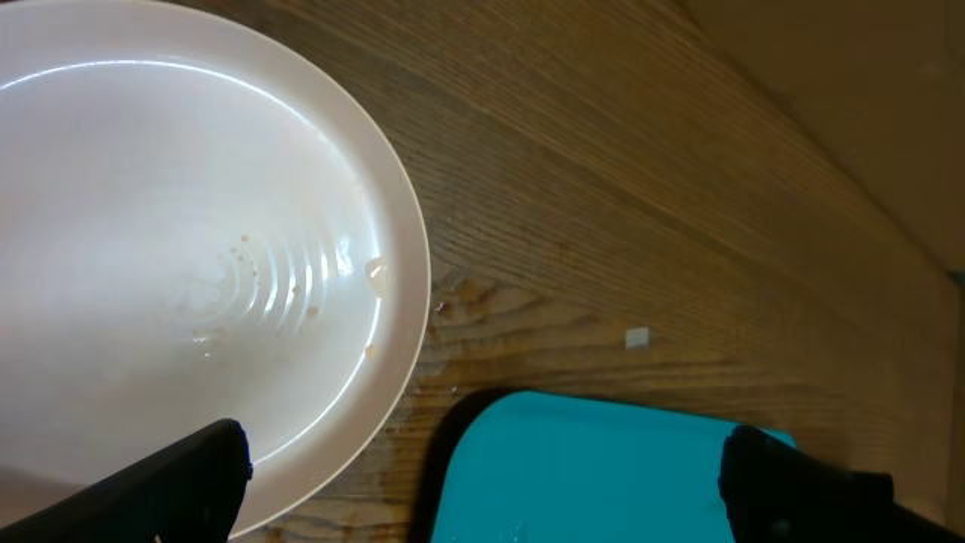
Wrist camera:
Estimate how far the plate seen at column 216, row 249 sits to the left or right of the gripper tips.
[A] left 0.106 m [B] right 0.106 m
A
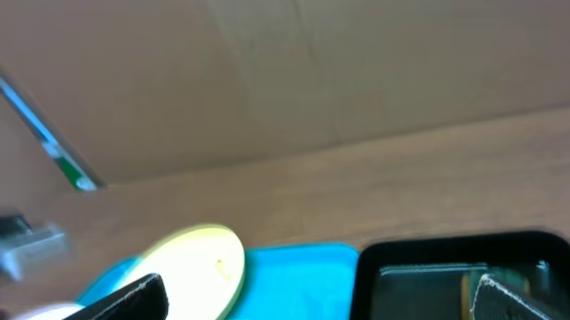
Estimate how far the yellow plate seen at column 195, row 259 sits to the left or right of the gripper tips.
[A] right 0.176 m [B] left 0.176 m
B
